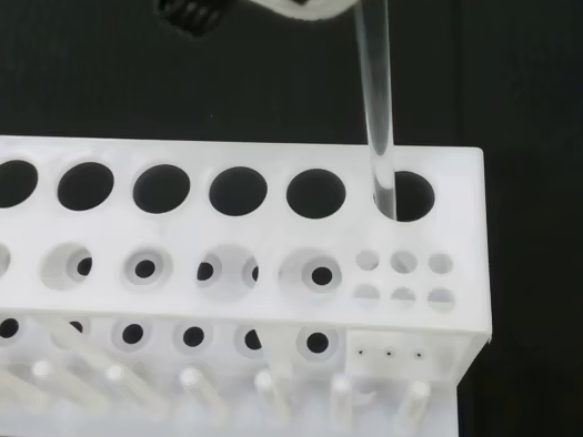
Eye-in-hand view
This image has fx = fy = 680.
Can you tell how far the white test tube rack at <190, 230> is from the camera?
~24.1 centimetres
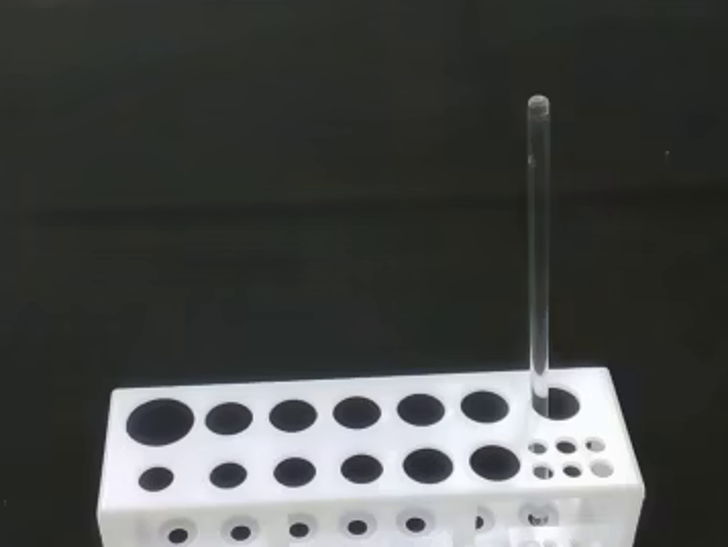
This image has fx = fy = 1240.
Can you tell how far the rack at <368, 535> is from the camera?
~54.1 centimetres
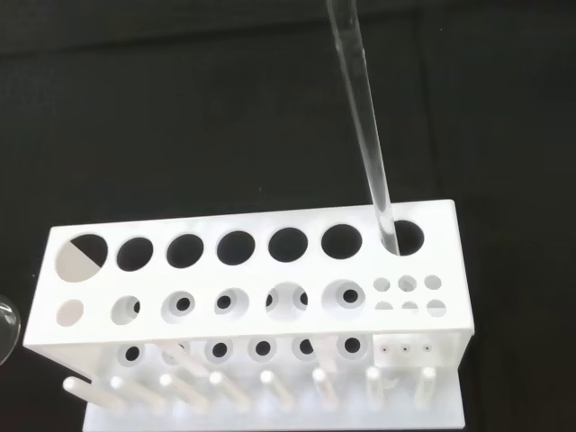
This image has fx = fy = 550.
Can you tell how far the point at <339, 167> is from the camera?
~41.5 centimetres
